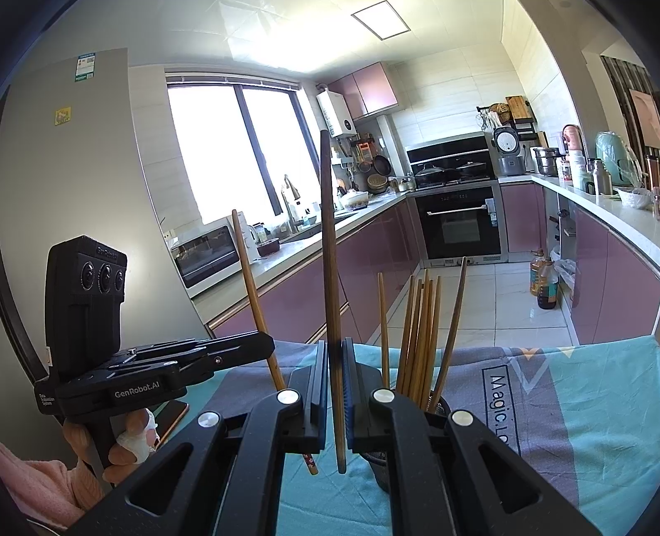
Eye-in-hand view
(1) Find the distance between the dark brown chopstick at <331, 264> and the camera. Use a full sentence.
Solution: From where the picture was taken, the dark brown chopstick at <331, 264> is about 11 cm away.
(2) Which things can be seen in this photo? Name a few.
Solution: Chopsticks, grippers, cloth, window, purple cabinets, phone
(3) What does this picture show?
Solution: A black gripper holds a wooden chopstick upright over a cloth-covered surface in a kitchen, with more chopsticks in a dark cup and a second gripper held by a hand on the left.
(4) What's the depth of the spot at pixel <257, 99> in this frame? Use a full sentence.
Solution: Seen from the camera, the spot at pixel <257, 99> lies at a depth of 177 cm.
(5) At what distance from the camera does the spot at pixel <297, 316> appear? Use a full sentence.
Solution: The spot at pixel <297, 316> sits 101 cm from the camera.
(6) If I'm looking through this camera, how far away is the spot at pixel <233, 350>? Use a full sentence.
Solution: The distance between the camera and the spot at pixel <233, 350> comes out to 14 cm.
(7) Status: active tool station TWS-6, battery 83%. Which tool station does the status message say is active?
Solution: The active tool station is TWS-6.
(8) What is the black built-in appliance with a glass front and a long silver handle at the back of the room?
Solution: An oven
